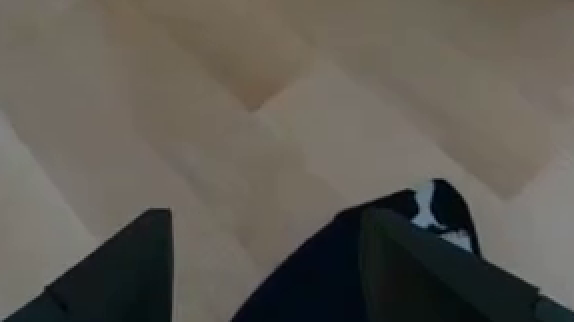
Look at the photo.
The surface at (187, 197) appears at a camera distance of 27.2 cm.
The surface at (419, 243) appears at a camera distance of 9.4 cm.
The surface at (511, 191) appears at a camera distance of 26.4 cm.
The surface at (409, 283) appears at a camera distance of 8.9 cm.
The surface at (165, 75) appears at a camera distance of 30.2 cm.
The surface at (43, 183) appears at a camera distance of 27.9 cm.
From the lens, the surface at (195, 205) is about 26.9 cm away.
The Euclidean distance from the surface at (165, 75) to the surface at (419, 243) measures 22.7 cm.
